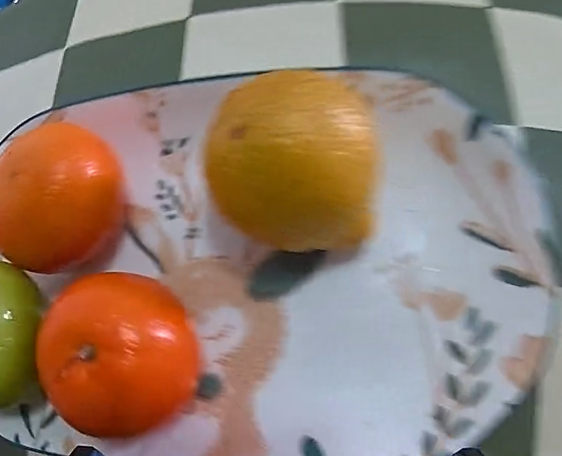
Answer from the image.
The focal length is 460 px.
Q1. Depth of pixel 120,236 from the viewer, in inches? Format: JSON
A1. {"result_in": 7.7}

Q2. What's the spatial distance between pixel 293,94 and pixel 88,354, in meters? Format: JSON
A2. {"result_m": 0.104}

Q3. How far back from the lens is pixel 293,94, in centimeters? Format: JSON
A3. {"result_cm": 13.7}

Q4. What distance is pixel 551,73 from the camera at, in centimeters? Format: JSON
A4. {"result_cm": 19.6}

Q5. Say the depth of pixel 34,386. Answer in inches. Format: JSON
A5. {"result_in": 6.2}

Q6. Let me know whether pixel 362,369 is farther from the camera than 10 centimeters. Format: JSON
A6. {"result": true}

